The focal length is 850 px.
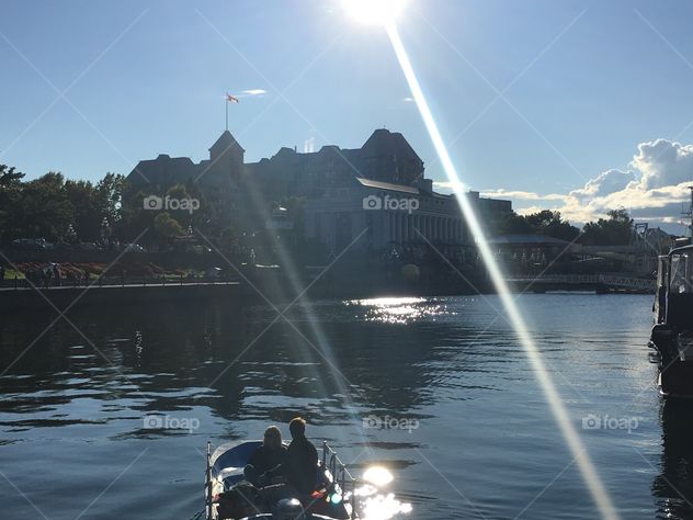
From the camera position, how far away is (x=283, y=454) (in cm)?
1588

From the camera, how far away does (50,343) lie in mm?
54658

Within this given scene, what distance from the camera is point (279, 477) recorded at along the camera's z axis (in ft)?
50.5

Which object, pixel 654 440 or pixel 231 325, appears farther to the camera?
pixel 231 325

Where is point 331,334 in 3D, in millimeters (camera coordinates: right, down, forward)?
(-1161, 5895, 67235)

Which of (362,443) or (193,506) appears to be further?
(362,443)

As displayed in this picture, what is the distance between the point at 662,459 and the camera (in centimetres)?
2378

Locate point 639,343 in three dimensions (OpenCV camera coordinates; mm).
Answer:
(21477, 6155, 61390)

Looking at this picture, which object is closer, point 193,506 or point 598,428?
point 193,506

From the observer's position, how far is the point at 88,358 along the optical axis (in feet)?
156

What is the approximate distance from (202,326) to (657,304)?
38.4 m

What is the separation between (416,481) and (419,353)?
32.0 metres

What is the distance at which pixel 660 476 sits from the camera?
854 inches

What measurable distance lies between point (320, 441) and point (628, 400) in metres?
15.2

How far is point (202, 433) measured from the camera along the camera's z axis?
88.9ft

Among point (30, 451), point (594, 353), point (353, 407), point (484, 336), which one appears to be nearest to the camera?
point (30, 451)

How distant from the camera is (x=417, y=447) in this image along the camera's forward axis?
25.7 meters

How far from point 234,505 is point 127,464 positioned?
9.15 metres

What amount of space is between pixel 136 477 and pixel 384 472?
6.33 metres

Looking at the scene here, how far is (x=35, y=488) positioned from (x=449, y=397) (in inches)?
751

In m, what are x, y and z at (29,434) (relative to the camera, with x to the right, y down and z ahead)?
(-9.95, 5.50, 26.79)

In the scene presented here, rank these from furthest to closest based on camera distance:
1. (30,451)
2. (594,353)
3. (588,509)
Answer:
(594,353), (30,451), (588,509)

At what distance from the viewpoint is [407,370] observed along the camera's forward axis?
45.1 m
